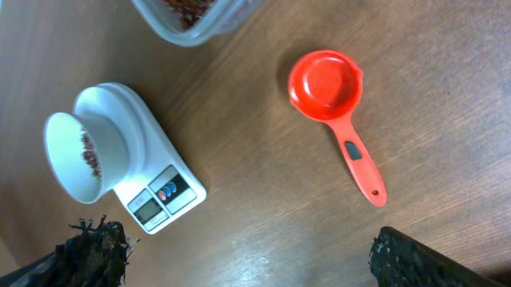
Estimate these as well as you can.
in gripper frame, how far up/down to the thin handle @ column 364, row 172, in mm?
down: 53
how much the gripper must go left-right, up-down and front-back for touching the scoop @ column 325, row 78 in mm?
right: 65, up: 27 and forward: 168
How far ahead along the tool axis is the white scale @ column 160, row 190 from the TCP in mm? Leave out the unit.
230
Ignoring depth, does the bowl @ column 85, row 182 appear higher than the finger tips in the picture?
yes
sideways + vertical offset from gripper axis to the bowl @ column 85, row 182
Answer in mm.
left: 241 and down: 133
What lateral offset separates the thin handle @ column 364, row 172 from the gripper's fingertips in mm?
right: 102
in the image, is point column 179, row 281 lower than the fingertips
yes
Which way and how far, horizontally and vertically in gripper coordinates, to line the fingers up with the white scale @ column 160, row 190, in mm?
left: 131 and down: 141
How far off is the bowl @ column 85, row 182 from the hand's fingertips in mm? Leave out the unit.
364
